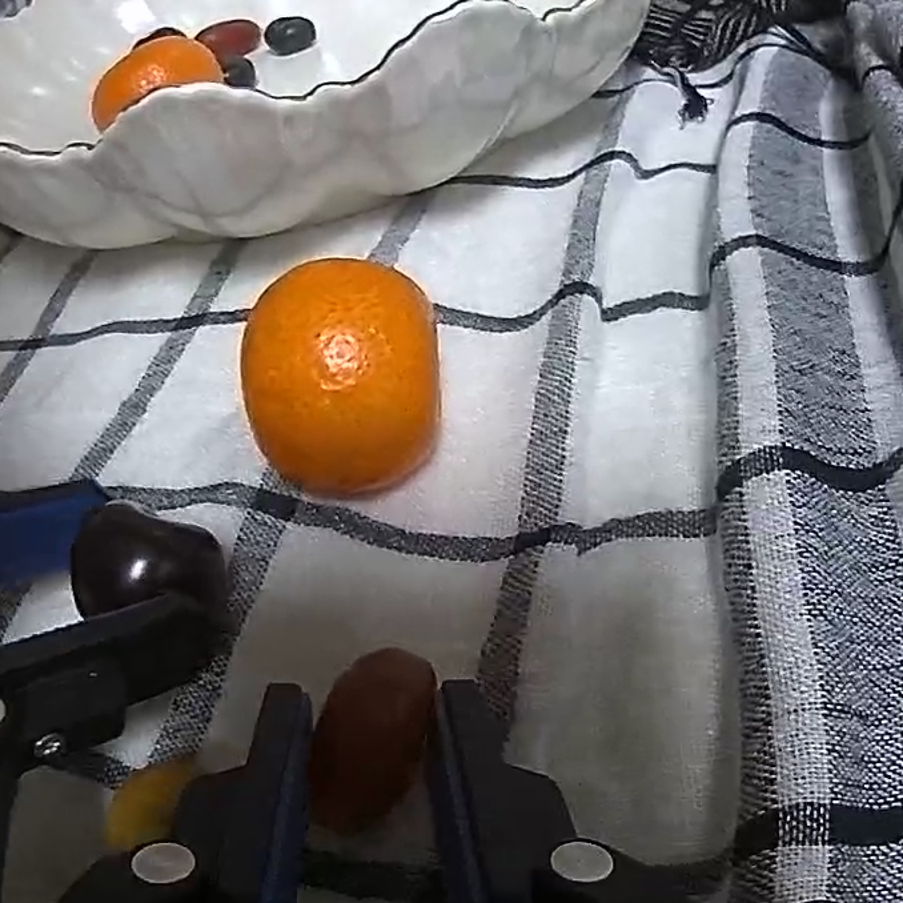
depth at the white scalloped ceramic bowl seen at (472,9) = 14.4 centimeters
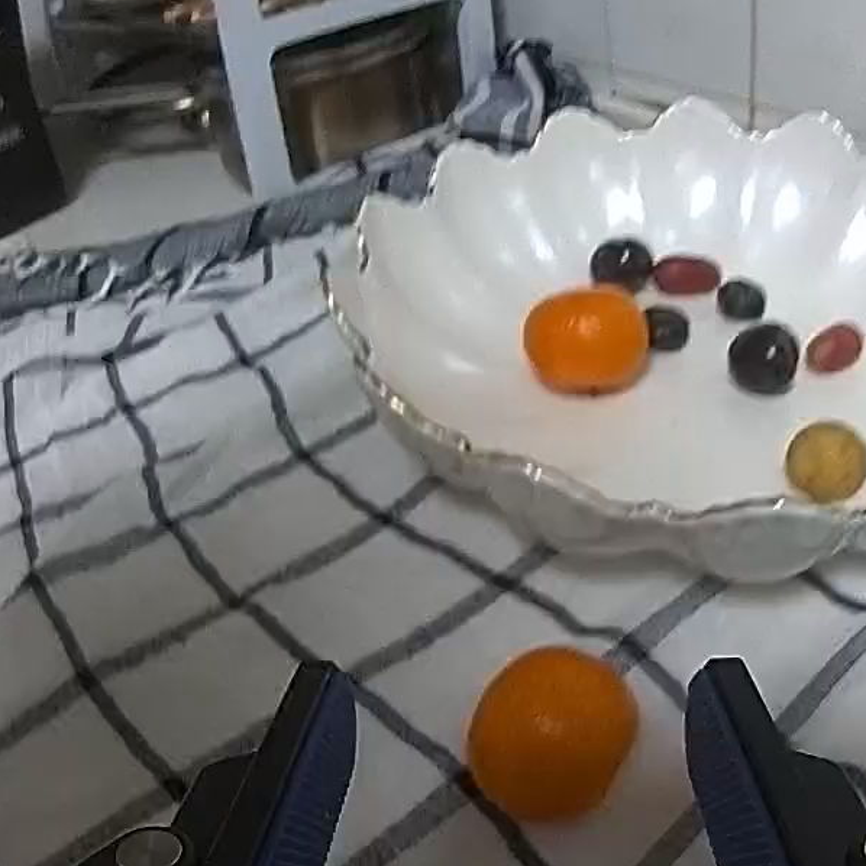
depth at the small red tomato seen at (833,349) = 33.9 centimeters
